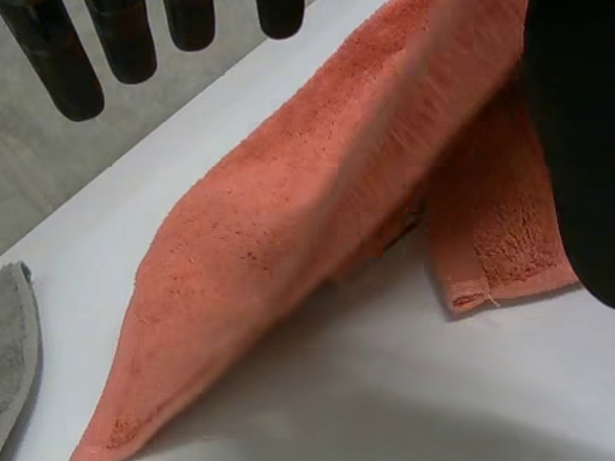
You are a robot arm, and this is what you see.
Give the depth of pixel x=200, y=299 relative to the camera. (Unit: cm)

25.9 centimetres

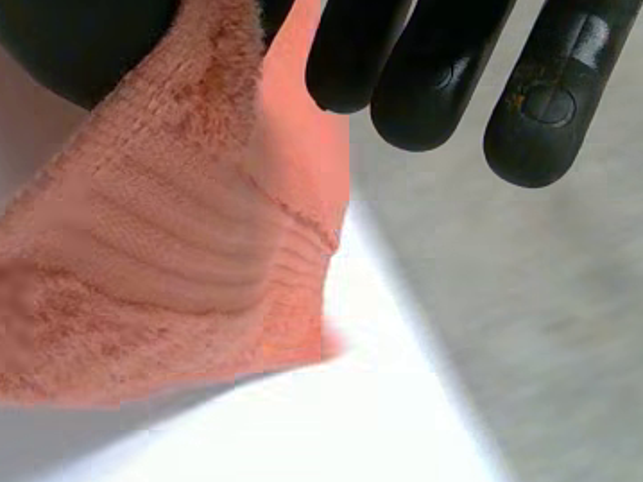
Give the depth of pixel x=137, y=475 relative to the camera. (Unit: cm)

30.7 centimetres

